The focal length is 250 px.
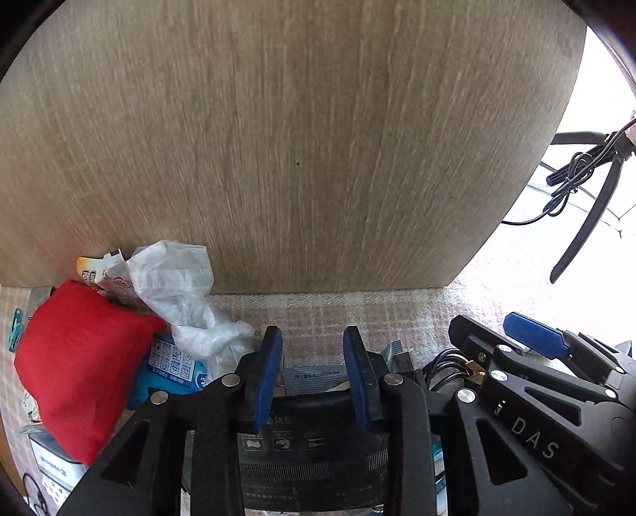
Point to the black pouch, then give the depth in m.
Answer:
[310,448], 0.089 m

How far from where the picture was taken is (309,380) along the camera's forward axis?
130 mm

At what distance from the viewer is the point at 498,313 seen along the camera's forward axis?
15.4cm

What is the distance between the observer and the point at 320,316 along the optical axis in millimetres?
145

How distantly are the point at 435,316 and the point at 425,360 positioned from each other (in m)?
0.031

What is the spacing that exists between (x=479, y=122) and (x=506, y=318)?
0.473 feet

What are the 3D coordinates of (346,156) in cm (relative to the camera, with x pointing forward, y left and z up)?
(7.0, -1.0, 3.5)

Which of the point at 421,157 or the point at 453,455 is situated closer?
the point at 453,455

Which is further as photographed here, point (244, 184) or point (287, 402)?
point (287, 402)

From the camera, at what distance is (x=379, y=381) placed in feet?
0.247

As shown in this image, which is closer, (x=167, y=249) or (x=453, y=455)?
(x=453, y=455)

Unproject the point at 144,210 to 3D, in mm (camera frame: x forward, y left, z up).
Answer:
(78, 67, 23)

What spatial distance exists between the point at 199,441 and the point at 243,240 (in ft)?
0.257

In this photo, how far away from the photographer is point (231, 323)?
10.9 cm

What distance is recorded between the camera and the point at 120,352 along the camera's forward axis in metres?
0.093

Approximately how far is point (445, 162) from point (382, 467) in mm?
136

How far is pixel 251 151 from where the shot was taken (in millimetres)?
66

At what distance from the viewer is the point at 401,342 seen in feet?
0.466
